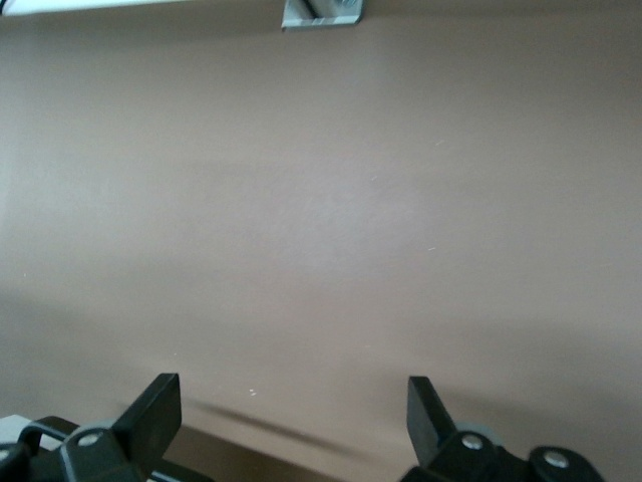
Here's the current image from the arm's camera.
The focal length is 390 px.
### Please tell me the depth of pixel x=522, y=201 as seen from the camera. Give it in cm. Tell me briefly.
The camera is 29.7 cm from pixel x=522, y=201.

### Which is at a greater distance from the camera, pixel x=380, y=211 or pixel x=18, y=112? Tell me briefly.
Pixel x=18, y=112 is further.

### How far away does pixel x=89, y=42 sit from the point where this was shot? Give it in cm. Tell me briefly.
Depth: 47.3 cm.

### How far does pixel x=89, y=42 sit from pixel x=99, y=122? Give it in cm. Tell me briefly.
They're about 10.5 cm apart.

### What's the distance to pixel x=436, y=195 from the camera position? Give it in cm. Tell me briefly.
Roughly 32.0 cm from the viewpoint.

